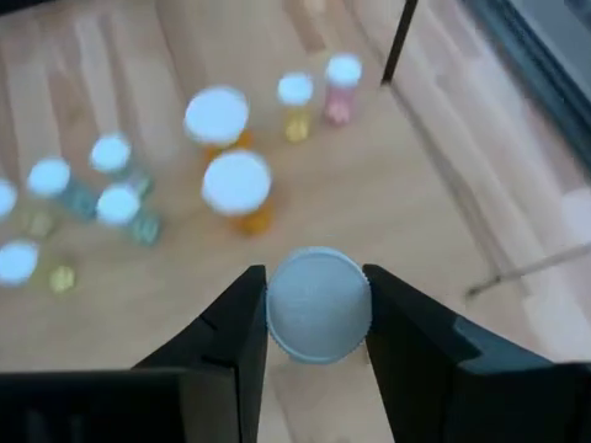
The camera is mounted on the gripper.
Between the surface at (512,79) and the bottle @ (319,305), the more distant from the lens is the surface at (512,79).
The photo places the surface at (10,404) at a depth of 33 mm.
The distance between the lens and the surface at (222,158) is 274 mm.
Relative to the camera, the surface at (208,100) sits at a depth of 289 mm.
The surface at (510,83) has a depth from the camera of 419 mm.
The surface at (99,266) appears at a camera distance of 318 mm.
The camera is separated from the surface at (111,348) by 296 mm.
